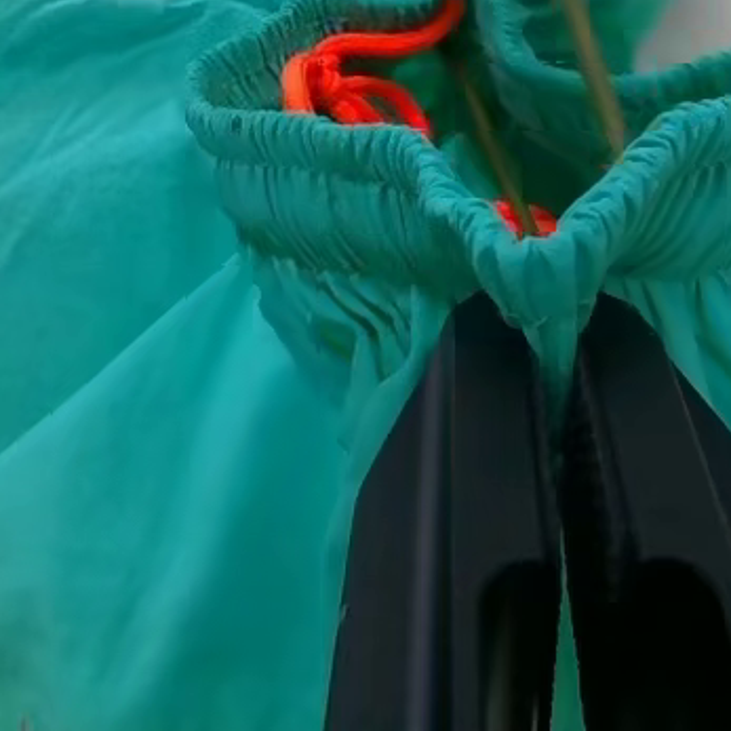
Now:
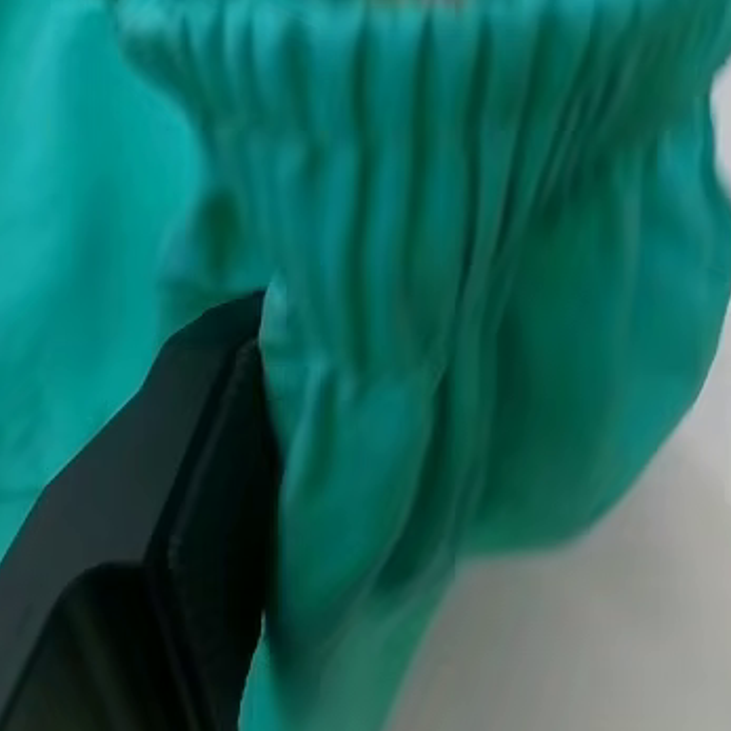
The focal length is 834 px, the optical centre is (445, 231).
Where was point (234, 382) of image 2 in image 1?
on the gripper
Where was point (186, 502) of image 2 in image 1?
on the gripper
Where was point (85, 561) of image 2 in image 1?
on the gripper
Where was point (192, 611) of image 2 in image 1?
on the gripper
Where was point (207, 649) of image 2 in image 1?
on the gripper
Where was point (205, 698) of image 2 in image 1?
on the gripper
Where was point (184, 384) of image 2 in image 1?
on the gripper
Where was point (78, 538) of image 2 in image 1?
on the gripper
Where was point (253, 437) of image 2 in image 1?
on the gripper
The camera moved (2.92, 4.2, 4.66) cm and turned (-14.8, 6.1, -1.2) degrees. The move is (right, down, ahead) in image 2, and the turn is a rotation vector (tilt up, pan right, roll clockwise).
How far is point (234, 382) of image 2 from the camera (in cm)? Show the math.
In image 1: it moves with the camera, so can't triangulate
Estimated depth ≈ 6.9 cm
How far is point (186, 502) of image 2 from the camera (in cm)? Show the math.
In image 1: it moves with the camera, so can't triangulate
Estimated depth ≈ 6.2 cm
